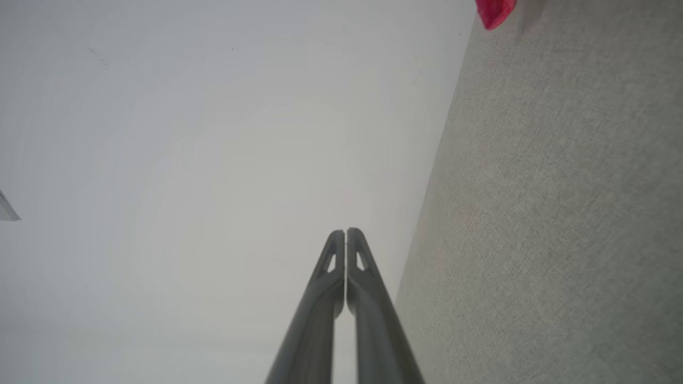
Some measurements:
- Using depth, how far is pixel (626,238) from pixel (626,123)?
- 5.7 centimeters.
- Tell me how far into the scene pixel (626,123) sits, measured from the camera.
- 12.4 centimeters.
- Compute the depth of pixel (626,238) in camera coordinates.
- 12.2 centimeters.
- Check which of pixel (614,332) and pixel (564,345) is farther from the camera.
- Pixel (564,345).
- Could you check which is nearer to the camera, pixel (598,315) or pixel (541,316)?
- Pixel (598,315).
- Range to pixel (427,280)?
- 37.3 centimeters.
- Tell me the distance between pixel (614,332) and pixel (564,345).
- 3.5 centimeters.
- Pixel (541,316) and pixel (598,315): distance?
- 4.1 centimeters.
